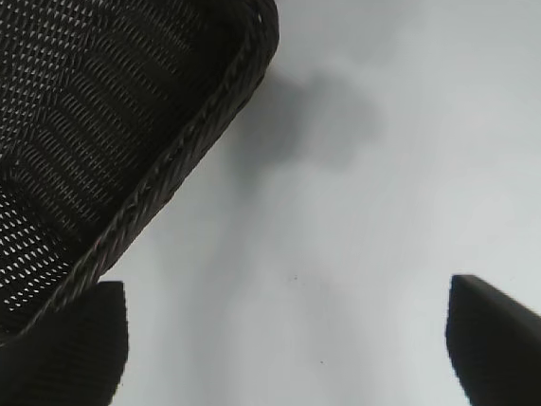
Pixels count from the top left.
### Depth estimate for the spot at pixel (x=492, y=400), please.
roughly 9.6 centimeters

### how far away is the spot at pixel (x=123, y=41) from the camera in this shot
roughly 37.7 centimeters

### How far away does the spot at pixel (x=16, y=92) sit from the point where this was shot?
roughly 37.8 centimeters

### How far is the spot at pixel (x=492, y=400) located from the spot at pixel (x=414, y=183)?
roughly 23.9 centimeters

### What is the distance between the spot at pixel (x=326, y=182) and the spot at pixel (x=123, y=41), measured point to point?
roughly 19.2 centimeters

